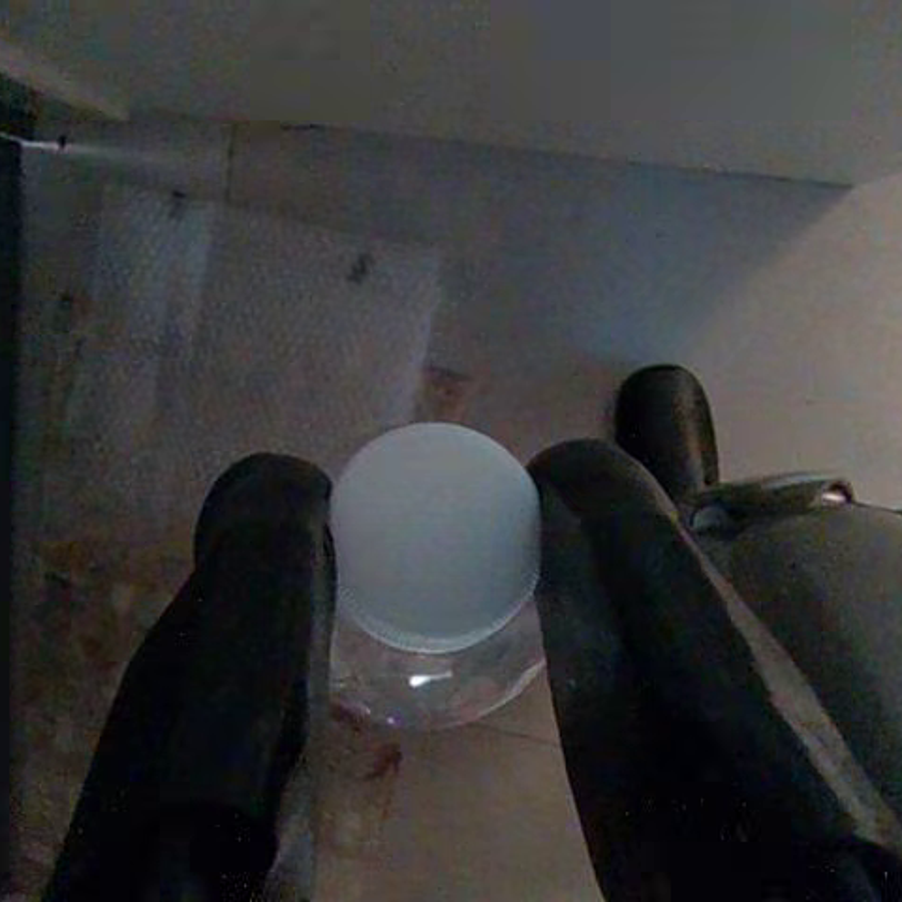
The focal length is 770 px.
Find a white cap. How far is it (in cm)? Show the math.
Position in the image: (435, 534)
Opposite edges: (435, 423), (435, 651)
Size in pixels = 651 - 423 = 228 px
Actual size ≈ 2.9 cm
Depth = focal length · actual size / size in pixels = 770 · 2.9 / 228 = 9.8 cm
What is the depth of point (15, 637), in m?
0.803
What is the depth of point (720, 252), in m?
0.580
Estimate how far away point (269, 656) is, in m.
0.065
